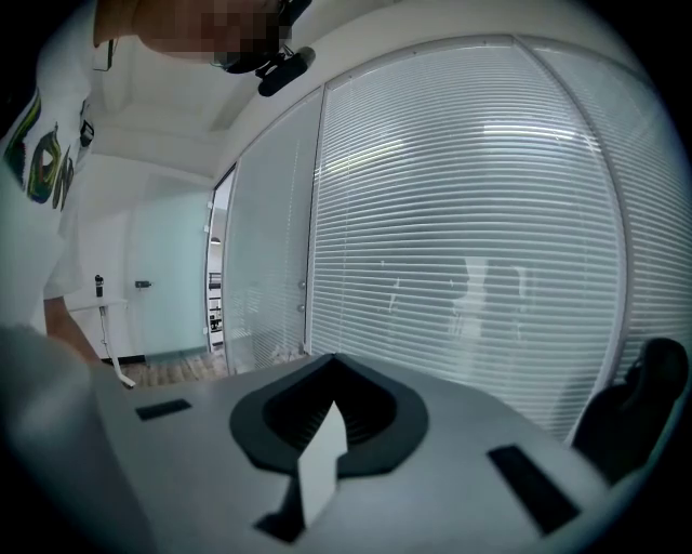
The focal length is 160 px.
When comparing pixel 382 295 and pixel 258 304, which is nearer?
pixel 382 295

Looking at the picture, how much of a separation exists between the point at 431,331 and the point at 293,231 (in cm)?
68.2

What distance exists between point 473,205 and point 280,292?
32.70 inches

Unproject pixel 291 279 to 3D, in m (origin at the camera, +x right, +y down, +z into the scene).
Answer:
(-0.243, 0.025, 0.729)

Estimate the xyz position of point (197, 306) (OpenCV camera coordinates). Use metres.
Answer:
(-1.958, 0.434, 1.719)

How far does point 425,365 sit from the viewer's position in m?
0.416

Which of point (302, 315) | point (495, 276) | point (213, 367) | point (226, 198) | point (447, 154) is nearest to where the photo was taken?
point (495, 276)

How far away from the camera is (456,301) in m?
0.380

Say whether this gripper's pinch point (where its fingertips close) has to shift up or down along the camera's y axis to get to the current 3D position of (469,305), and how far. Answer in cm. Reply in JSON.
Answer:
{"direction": "down", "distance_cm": 2.9}

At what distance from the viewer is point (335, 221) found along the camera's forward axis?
1.959 ft

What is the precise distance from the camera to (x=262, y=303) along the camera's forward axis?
875 millimetres

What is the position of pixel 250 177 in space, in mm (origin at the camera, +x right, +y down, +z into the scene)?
(-729, -746, 1056)

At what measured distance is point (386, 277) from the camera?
0.490 metres

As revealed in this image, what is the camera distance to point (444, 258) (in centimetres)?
39.9

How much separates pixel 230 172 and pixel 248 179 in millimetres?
749

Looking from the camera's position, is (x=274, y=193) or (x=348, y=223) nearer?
(x=348, y=223)

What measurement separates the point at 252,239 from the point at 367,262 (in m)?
0.812

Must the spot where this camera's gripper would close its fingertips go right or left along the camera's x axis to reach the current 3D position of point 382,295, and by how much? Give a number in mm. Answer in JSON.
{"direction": "right", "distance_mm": 124}

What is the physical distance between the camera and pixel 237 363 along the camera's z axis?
1.141m

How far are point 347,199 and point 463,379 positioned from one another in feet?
2.273

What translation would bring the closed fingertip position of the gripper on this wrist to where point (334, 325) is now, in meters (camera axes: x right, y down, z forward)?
(-0.029, 0.137, 0.485)

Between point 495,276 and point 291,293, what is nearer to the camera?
point 495,276

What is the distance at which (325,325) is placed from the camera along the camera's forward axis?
2.016 ft

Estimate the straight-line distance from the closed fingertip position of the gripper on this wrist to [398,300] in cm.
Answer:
39.9

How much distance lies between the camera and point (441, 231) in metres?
0.403

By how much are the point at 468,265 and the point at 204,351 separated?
289.3cm

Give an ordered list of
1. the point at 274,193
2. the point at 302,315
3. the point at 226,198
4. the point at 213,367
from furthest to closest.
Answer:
1. the point at 226,198
2. the point at 213,367
3. the point at 274,193
4. the point at 302,315
